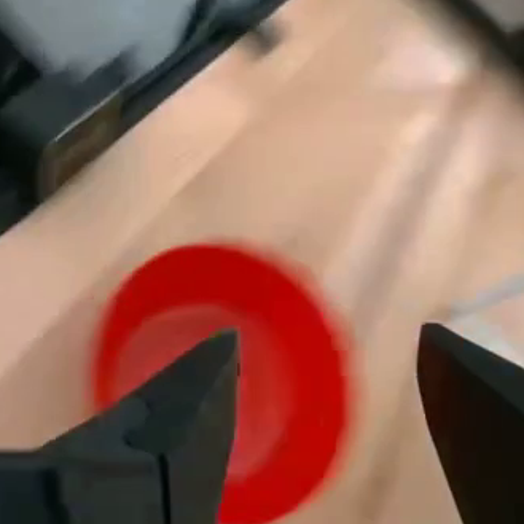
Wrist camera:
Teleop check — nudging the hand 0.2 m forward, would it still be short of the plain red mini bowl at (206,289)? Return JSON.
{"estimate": false}

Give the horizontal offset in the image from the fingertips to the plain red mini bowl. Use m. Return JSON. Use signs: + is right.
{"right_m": -0.046}

